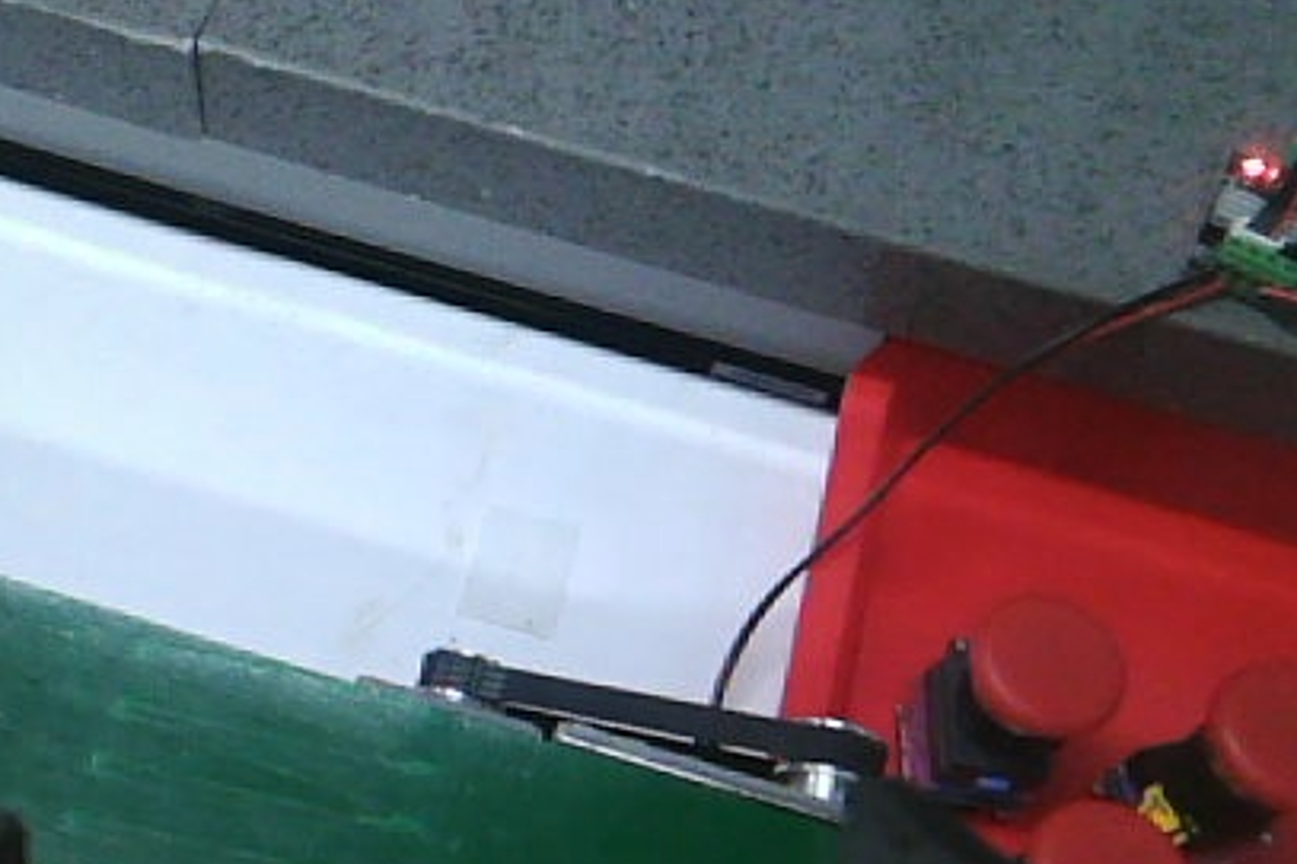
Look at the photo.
Q: Tell me the distance from the viewpoint to the red button seen at column 1043, row 655.
A: 38.6 centimeters
Q: Next, the distance between the red tray seen at column 1228, row 549 and the red button seen at column 1043, row 655.
A: 14.6 centimeters
Q: Let's figure out how wide the red button seen at column 1043, row 655 is.
A: 3.7 centimeters
Q: What's the z-distance of the red tray seen at column 1228, row 549 from the camera?
A: 49.2 centimeters
